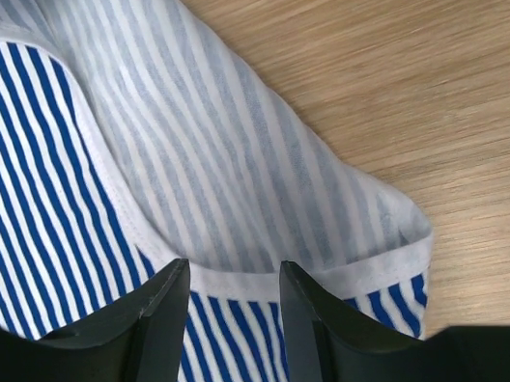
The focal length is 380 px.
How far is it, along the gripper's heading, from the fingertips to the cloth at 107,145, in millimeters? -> Along the gripper's pointing direction, the cloth at 107,145 lies ahead of the fingertips by 68 millimeters.
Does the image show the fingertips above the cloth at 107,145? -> No.
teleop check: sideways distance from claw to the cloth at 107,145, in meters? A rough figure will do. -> To be in line with the cloth at 107,145, the fingertips should slide 0.06 meters left.
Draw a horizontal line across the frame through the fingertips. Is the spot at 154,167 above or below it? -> The spot at 154,167 appears above the fingertips in the frame.
